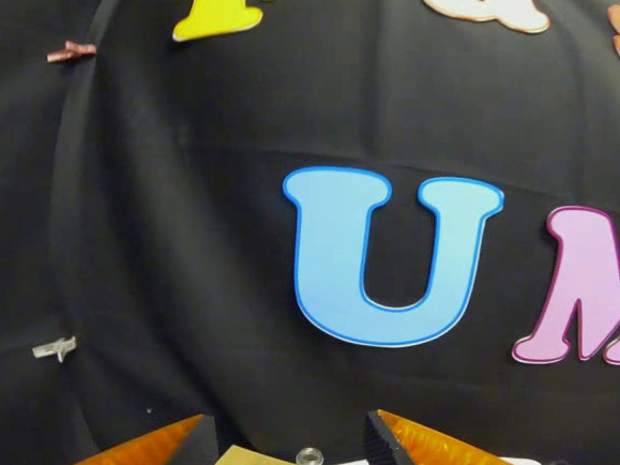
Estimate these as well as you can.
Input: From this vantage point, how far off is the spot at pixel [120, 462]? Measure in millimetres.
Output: approx. 77 mm
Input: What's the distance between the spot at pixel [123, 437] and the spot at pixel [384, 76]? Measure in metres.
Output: approx. 1.007 m
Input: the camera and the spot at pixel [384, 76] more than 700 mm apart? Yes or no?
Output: no
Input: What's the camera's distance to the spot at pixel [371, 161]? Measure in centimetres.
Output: approx. 49.0 cm
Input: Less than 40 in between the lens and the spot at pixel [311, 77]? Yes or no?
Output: yes
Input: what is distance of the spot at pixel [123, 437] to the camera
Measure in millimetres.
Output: approx. 589 mm
